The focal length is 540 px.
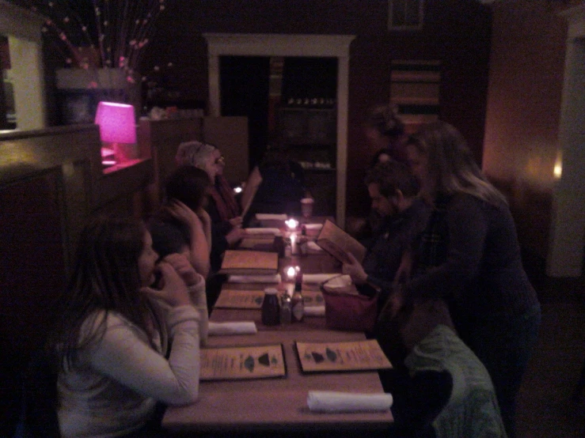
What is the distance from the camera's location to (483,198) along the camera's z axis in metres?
1.81

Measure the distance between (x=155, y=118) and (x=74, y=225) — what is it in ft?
7.17

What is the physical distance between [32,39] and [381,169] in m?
3.00

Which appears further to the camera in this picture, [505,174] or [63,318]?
[505,174]

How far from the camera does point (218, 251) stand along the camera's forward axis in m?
3.09

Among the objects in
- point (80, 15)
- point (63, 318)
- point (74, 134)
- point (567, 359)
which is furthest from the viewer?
point (80, 15)

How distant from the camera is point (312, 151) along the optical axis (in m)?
7.05

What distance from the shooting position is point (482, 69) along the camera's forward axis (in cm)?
662

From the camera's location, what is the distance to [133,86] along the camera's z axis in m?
3.83

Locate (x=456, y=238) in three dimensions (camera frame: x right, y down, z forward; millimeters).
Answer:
(552, 65, 1825)

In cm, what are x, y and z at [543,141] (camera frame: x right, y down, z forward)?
(240, -74, 517)

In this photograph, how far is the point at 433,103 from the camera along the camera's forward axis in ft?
21.9

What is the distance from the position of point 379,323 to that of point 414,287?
0.24 metres

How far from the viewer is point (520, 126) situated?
18.8 ft

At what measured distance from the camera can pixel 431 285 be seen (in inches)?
76.4

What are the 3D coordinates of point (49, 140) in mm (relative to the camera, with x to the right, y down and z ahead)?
(-962, -312, 2145)

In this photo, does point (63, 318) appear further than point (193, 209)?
No

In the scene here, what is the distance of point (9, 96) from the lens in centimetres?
471

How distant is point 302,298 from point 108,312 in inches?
37.7

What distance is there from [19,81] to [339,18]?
12.5 ft

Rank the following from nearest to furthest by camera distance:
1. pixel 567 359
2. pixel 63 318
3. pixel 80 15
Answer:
pixel 63 318 < pixel 567 359 < pixel 80 15

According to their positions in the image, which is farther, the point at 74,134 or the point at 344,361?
the point at 74,134

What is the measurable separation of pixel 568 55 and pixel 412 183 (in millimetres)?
3093
